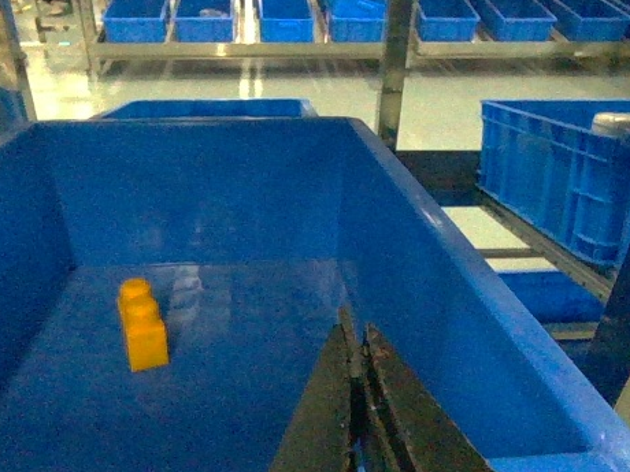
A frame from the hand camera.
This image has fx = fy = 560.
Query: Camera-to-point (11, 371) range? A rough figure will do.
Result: 46 centimetres
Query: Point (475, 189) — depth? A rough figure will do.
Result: 110 centimetres
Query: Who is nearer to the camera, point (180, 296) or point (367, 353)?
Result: Point (367, 353)
